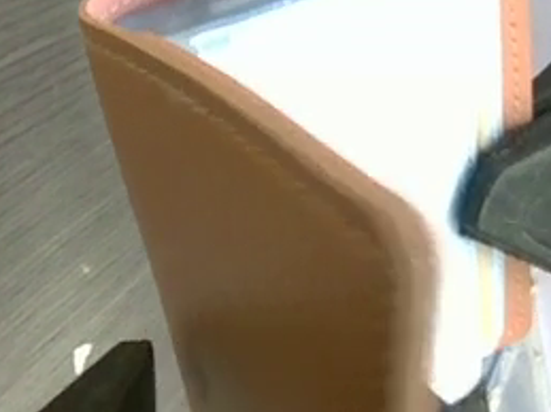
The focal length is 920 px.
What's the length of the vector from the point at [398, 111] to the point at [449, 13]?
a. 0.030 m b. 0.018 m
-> b
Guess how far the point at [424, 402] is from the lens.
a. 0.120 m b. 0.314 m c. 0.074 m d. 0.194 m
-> c
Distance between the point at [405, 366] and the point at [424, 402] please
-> 0.004 m
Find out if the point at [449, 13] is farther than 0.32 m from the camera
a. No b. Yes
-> a
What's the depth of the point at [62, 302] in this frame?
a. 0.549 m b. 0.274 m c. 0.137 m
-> b
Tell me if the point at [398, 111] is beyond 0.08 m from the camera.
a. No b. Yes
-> b
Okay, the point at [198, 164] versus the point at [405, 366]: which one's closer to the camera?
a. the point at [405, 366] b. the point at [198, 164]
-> a
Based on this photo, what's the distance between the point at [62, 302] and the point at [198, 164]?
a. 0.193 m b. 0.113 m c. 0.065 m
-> a
